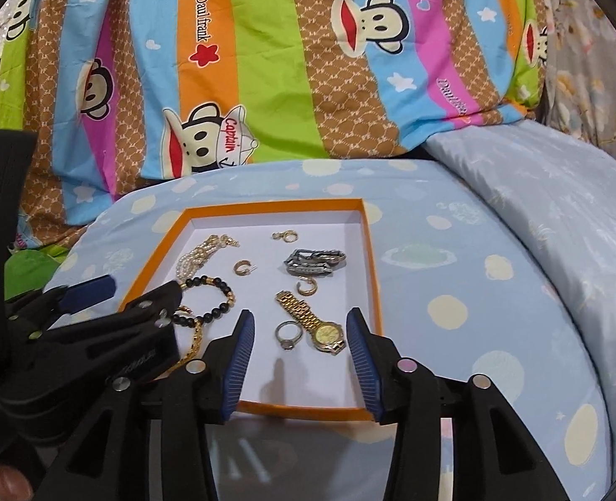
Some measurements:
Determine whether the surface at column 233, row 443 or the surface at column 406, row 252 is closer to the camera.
surface at column 233, row 443
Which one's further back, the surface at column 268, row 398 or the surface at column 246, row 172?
surface at column 246, row 172
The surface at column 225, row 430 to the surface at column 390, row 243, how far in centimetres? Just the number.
21.9
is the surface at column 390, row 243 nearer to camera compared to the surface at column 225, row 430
no
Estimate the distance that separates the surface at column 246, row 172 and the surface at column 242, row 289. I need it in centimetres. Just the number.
25.6
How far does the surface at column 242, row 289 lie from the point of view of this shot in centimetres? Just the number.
22.5
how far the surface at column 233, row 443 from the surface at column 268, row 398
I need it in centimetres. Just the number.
3.9
